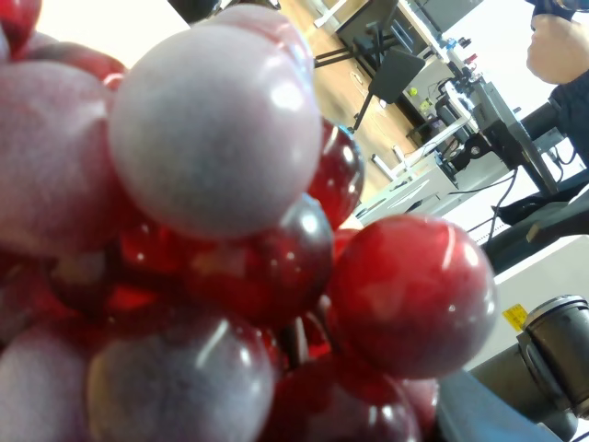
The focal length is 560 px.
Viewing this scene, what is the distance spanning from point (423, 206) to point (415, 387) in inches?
39.04

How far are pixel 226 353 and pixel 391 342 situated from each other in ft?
0.076

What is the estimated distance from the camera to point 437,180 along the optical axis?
1.022 metres

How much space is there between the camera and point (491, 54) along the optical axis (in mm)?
3414

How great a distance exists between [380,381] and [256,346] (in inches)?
0.77

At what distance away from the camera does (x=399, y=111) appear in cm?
412.6

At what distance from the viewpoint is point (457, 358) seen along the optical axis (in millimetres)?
78

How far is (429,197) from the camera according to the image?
1.040 meters

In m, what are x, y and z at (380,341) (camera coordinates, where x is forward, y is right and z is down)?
(0.080, 0.012, 0.017)

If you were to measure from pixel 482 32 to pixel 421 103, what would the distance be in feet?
2.099

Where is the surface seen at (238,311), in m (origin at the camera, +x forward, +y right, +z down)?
(0.082, -0.009, 0.013)

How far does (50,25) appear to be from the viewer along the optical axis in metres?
0.465

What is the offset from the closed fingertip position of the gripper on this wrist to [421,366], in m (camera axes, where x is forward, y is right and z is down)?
(-0.041, 0.014, -0.008)

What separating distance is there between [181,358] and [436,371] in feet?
0.117

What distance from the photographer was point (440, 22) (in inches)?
140.29

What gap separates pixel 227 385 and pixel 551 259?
0.752m

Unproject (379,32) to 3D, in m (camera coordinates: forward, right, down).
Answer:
(3.281, 0.477, -1.101)

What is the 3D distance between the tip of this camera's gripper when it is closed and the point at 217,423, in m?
0.054

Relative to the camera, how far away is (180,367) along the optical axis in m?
0.069

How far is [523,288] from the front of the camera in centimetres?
75.4
